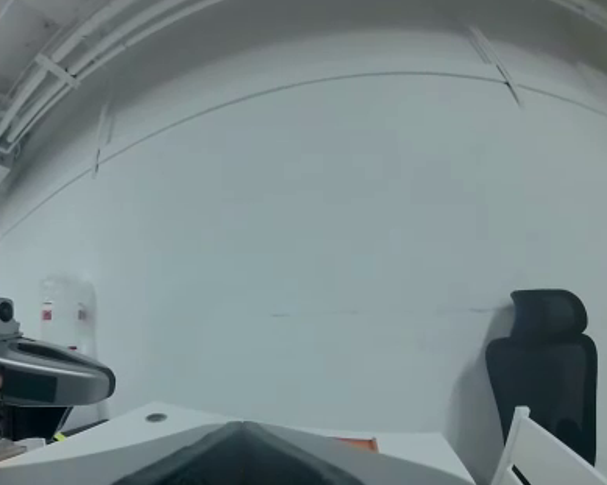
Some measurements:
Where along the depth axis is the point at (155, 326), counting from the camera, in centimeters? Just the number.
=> 90.8
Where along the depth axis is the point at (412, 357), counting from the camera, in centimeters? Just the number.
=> 75.3
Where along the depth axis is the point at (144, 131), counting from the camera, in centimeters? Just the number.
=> 123.8
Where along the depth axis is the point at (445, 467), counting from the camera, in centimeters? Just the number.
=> 31.8
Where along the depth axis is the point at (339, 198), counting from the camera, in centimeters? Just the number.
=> 93.5
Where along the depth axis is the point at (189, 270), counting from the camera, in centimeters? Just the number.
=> 95.0
